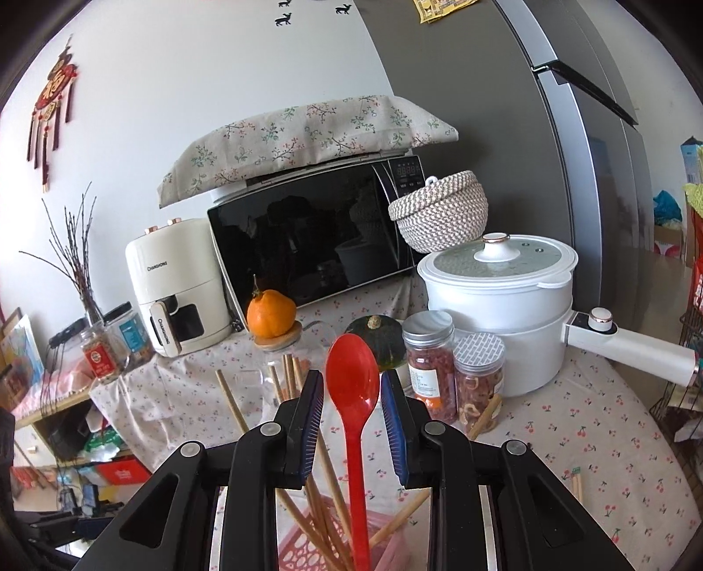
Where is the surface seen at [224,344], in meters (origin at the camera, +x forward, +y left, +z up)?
(0.548, 0.285, -0.078)

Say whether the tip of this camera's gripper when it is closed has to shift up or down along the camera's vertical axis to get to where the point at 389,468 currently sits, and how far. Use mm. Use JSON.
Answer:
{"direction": "down", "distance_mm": 153}

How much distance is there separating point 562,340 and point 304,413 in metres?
0.334

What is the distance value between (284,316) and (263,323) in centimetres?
3.2

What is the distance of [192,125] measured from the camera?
1.926 feet

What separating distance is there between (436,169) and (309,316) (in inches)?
22.60

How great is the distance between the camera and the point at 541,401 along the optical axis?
289 millimetres

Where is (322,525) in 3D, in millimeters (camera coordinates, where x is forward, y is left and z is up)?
(150, 23, -158)

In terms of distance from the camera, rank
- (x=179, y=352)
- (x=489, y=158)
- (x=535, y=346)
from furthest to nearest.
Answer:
(x=489, y=158) > (x=179, y=352) > (x=535, y=346)

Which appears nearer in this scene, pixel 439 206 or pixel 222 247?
pixel 439 206

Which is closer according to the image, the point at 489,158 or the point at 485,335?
the point at 485,335

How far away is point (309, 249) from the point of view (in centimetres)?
50.2

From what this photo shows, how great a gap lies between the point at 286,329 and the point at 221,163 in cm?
30.7

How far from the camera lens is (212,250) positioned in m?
0.553

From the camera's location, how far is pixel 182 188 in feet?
1.139

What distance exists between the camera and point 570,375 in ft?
0.981

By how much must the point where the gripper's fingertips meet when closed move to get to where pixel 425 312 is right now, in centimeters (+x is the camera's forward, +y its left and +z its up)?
(18.0, -8.2, 3.2)

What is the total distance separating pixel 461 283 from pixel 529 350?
4.65 inches

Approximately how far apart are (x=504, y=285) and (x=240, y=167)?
17.01 inches

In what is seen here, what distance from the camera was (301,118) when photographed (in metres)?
0.398

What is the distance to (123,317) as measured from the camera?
0.481 meters

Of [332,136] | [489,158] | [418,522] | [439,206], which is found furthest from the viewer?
[489,158]

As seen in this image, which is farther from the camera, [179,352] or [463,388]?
[179,352]

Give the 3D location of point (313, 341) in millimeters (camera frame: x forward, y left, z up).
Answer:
(448, 67, -54)

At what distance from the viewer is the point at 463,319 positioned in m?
0.296

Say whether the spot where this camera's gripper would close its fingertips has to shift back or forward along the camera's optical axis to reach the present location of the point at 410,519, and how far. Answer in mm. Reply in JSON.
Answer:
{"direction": "forward", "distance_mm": 83}

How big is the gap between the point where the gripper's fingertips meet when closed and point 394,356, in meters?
0.254
